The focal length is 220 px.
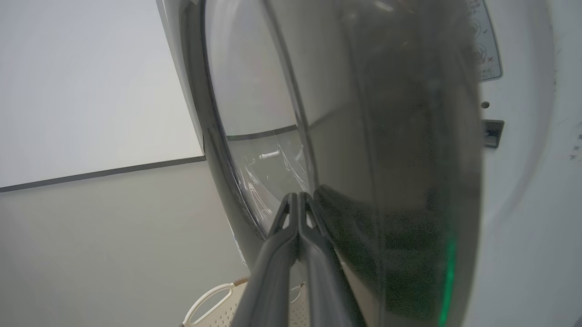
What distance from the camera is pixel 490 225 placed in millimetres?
174

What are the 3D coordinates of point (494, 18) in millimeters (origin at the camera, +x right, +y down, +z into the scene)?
(130, -93, 133)

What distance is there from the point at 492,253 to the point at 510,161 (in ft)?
0.253

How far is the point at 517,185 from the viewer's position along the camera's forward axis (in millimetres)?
152

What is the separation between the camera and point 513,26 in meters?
0.126

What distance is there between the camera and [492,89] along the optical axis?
150 mm

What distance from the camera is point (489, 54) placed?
5.67 inches

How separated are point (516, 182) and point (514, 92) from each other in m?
0.063

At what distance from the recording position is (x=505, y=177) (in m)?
0.159

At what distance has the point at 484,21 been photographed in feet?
0.452

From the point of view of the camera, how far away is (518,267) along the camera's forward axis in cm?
16.3

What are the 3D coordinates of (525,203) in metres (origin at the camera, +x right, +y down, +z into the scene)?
(0.164, 0.027, 0.148)

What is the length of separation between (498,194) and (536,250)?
0.045 metres

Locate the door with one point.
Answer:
[409,190]
